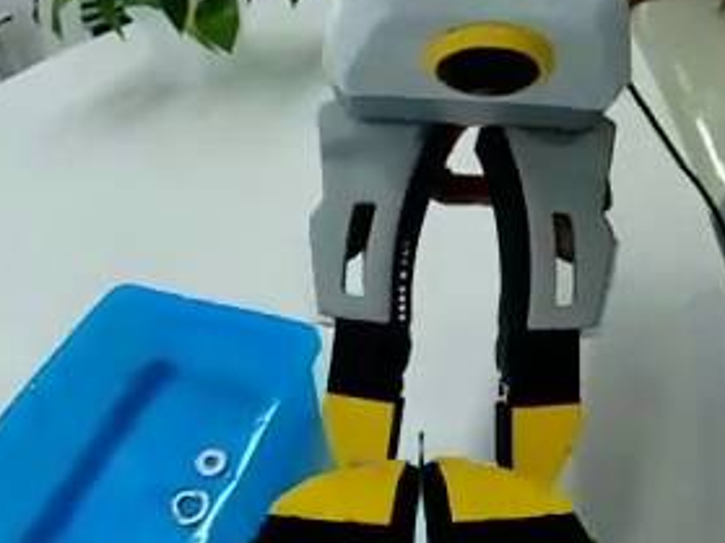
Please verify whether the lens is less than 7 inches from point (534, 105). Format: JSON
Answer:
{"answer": true}
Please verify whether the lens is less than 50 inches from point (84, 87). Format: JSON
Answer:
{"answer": true}
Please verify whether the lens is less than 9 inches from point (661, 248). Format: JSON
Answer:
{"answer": false}
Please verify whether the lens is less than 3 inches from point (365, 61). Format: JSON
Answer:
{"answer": false}
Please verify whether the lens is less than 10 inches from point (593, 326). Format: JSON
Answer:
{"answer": true}
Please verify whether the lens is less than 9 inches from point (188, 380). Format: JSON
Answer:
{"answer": false}
